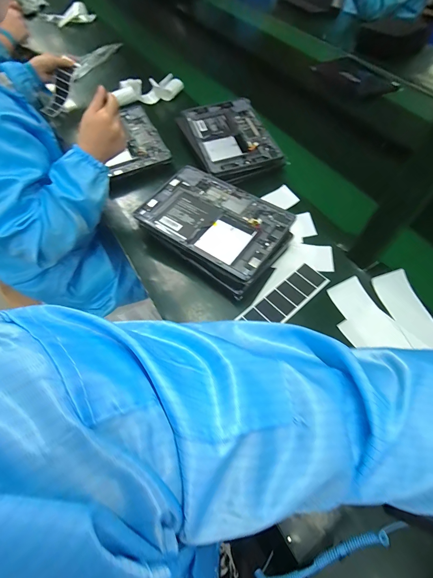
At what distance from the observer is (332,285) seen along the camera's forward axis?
19.19 inches

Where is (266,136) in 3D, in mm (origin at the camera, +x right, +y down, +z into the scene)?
(117, -356, 651)

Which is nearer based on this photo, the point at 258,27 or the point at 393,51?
the point at 393,51

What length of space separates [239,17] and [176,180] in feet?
5.461

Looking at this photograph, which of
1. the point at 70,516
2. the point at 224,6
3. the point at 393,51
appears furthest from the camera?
the point at 224,6

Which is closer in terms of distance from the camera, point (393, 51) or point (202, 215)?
point (202, 215)

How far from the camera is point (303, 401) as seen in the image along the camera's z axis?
152 millimetres

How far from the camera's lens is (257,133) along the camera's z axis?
650 millimetres

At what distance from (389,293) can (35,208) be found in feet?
2.067

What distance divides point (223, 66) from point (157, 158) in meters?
1.606

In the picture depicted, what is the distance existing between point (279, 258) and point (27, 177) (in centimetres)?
45.9

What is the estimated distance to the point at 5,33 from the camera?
0.996m

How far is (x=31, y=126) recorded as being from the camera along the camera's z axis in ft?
1.614

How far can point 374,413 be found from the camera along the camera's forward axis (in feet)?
0.502

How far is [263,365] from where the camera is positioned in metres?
0.156

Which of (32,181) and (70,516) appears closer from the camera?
(70,516)

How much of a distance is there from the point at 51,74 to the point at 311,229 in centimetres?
86.0

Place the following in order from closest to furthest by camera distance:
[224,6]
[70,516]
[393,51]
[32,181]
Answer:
[70,516] → [32,181] → [393,51] → [224,6]

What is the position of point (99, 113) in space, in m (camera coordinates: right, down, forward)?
(-0.199, -0.298, 0.473)

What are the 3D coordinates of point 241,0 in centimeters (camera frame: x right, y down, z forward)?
(13.7, -154.7, 150.1)

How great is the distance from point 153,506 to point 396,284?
502mm

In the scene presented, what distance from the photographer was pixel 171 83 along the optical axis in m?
0.817

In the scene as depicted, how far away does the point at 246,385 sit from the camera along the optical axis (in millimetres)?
141
